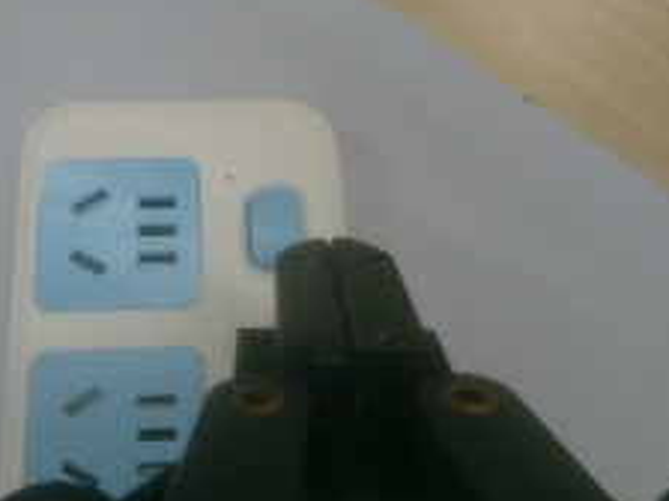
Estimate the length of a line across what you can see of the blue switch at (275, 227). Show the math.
Physical size ≈ 1.2 cm
Edge pixels: (250, 229), (303, 225)
Size in the image = √((303 − 250)² + (229 − 225)²) = 53 px
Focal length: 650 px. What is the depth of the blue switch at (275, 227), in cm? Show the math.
Depth = focal length × physical size / size in the image = 650 × 1.2 / 53 = 14.7 cm
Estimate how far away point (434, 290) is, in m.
0.173
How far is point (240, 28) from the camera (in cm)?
19.4
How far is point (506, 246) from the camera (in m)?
0.178
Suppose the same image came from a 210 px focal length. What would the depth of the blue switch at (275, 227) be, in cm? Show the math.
Depth = focal length × physical size / size in the image = 210 × 1.2 / 53 = 4.8 cm
